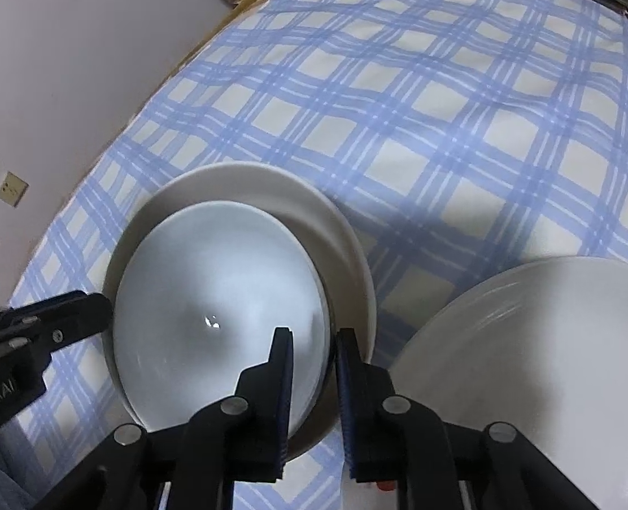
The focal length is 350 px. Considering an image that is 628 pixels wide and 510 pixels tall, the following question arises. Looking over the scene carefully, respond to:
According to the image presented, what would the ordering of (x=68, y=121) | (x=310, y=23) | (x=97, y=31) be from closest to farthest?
(x=310, y=23), (x=97, y=31), (x=68, y=121)

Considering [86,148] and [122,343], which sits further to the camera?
[86,148]

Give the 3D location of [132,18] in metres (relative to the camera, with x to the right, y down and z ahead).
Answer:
(-0.538, -0.703, 0.755)

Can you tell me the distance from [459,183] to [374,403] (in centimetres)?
13.8

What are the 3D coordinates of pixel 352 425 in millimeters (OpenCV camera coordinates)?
(9, 40, 75)

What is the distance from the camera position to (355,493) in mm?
122

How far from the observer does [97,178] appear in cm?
30.3

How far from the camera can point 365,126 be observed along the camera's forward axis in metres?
0.206

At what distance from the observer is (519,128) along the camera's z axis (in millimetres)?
173

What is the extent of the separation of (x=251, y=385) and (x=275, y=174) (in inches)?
3.31

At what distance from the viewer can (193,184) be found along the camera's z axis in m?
0.146

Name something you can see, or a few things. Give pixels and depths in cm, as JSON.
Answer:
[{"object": "bowl", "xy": [217, 310], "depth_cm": 15.2}, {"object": "checked cloth", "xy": [454, 101], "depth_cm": 19.4}]

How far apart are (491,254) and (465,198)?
0.034 metres

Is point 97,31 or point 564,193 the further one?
point 97,31

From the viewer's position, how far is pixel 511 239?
158 mm

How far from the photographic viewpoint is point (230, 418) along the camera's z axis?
0.237 ft

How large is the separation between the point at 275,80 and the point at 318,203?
0.168 metres

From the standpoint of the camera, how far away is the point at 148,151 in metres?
0.279
